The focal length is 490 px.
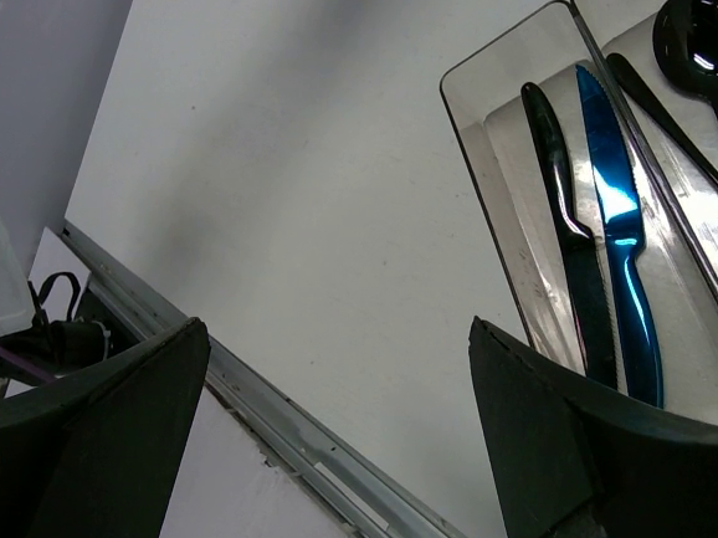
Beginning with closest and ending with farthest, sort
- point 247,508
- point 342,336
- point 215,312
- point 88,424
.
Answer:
point 88,424
point 342,336
point 247,508
point 215,312

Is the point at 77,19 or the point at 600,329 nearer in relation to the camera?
the point at 600,329

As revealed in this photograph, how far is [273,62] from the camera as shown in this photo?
1.571 ft

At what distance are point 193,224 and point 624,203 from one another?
41.2 centimetres

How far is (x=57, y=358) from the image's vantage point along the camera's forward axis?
1.645 ft

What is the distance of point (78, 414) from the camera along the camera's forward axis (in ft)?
0.26

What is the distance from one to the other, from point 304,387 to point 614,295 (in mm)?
238

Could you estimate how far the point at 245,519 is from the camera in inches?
16.00

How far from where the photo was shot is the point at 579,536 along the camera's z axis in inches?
3.05

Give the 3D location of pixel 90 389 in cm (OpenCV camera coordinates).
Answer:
(-4.9, 2.2, 8.8)

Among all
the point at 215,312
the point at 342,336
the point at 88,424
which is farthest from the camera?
the point at 215,312

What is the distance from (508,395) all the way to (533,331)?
192 millimetres

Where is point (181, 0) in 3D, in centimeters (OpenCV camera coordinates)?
(-22.2, -33.7, 60.9)

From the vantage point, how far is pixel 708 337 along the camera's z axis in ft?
0.78

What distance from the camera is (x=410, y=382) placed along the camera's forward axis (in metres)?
0.34

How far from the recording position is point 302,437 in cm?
38.9

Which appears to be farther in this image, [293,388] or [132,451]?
[293,388]

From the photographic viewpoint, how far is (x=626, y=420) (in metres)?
0.07

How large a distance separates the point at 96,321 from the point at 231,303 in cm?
22.7

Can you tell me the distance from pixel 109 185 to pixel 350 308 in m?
0.45

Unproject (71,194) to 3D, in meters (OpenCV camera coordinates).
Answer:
(-0.459, -0.119, 0.771)

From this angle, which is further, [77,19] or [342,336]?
[77,19]

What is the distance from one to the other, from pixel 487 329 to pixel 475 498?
0.687ft
